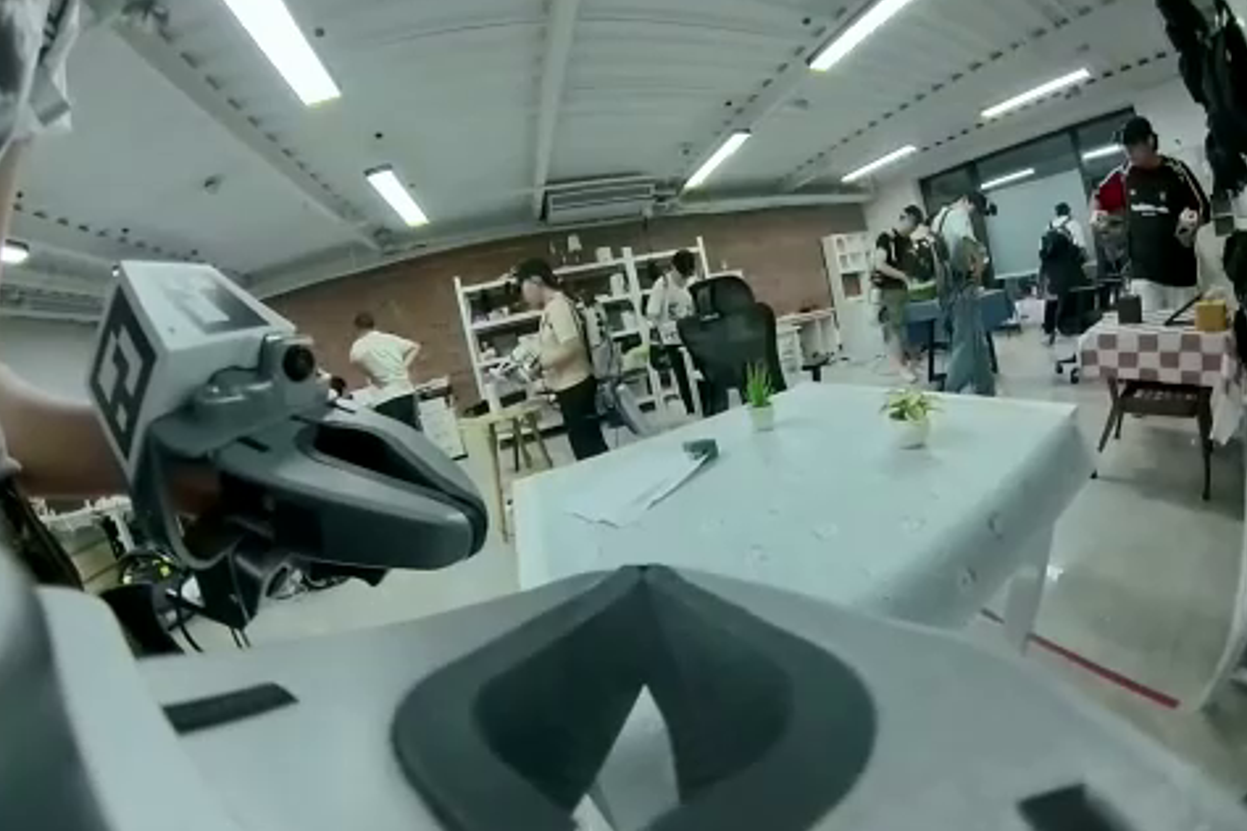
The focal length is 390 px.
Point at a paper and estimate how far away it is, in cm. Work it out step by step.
Location: (616, 493)
Edge pixels: (569, 511), (704, 459)
Span in pixels = √((704 - 569)² + (511 - 459)²) = 145 px
Real span ≈ 23.6 cm
Depth = focal length · real span / span in pixels = 390 · 23.6 / 145 = 63.5 cm
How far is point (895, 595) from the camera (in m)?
0.26
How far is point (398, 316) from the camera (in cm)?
453.4
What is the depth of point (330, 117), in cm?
204.2
